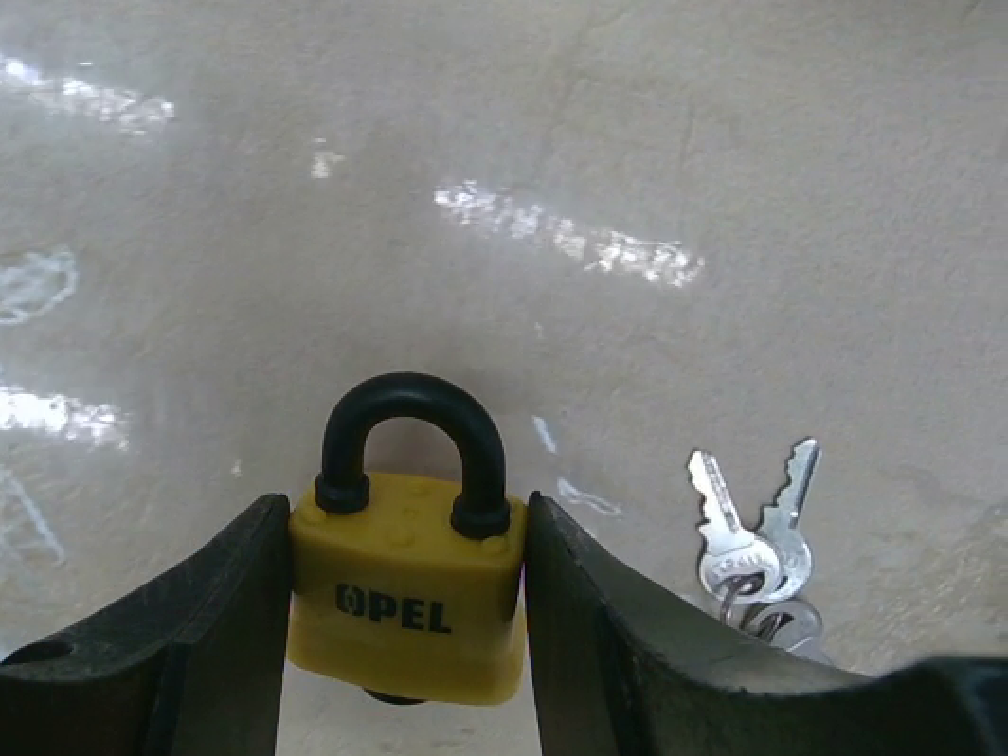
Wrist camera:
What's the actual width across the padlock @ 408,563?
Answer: 4.2 cm
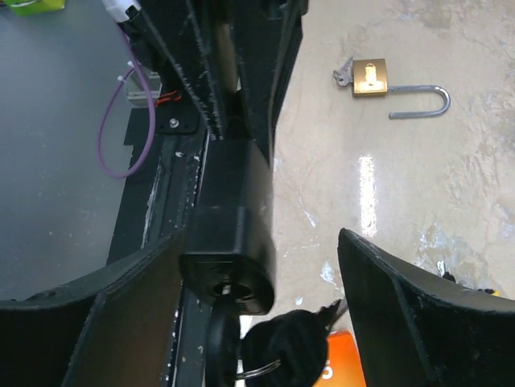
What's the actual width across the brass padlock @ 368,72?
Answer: 4.4 cm
